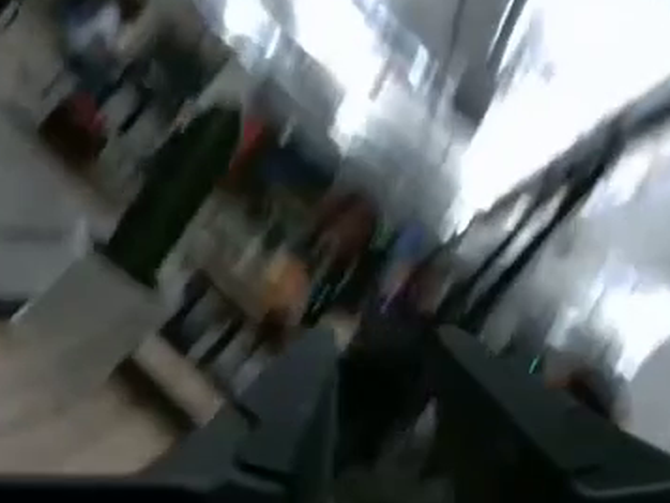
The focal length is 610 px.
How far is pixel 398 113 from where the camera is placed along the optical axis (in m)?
4.585

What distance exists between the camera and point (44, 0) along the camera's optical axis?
4897 millimetres

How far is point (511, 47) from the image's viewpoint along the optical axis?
3.930m

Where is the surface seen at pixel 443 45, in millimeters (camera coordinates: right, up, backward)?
(770, 1455, -4288)

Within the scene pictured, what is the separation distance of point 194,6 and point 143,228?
186.96 inches

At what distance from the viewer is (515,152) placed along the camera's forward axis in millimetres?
4099

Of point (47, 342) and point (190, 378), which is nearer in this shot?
point (47, 342)

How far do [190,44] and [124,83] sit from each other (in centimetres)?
64.5

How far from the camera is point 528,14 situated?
3746 millimetres

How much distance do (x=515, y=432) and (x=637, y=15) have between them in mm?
3807

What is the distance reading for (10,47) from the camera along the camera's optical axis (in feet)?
16.179

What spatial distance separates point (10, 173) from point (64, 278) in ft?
12.494

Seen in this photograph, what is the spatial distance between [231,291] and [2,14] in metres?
3.699

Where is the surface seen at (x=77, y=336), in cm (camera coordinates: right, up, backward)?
(-27.4, -9.1, -64.7)

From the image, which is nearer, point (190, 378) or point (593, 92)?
point (190, 378)

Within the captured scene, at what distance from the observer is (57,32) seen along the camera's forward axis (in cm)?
493.8

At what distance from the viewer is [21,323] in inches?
26.01

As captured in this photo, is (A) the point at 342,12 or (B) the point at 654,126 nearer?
(B) the point at 654,126

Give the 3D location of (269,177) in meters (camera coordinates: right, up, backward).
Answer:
(-0.533, 0.602, -4.946)

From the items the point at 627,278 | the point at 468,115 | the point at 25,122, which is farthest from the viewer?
the point at 25,122

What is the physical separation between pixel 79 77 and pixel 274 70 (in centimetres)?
163.2

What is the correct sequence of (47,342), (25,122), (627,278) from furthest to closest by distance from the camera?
1. (25,122)
2. (627,278)
3. (47,342)

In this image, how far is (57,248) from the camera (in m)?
3.499
